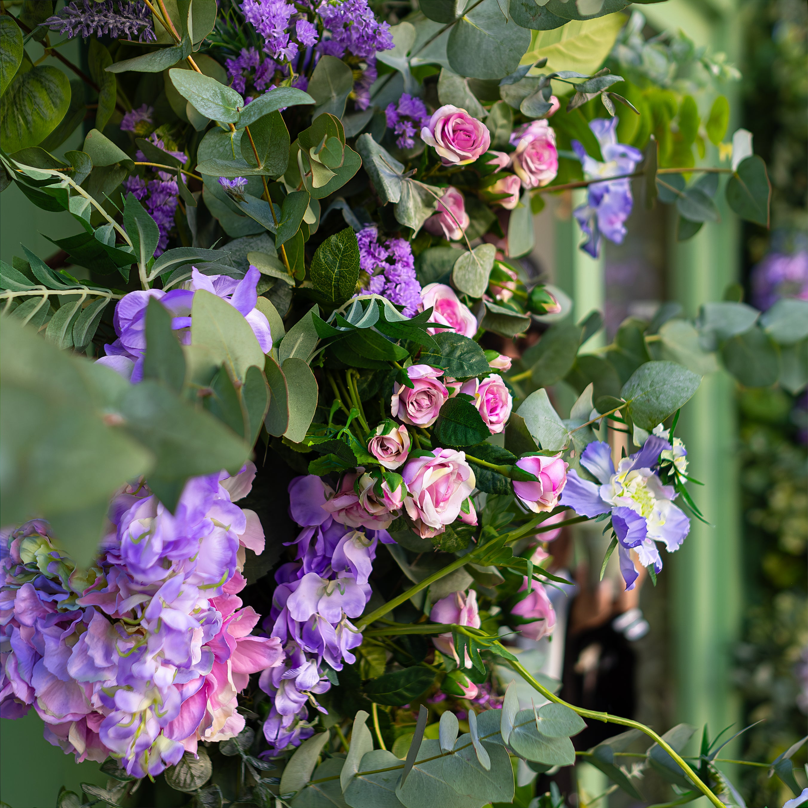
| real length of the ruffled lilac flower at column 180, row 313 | 8.5 cm |
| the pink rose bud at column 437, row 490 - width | 4.2 cm |
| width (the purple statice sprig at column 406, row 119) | 2.7 cm |
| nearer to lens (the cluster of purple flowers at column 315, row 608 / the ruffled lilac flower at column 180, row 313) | The ruffled lilac flower |
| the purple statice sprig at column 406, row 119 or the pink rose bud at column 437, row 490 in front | The pink rose bud |
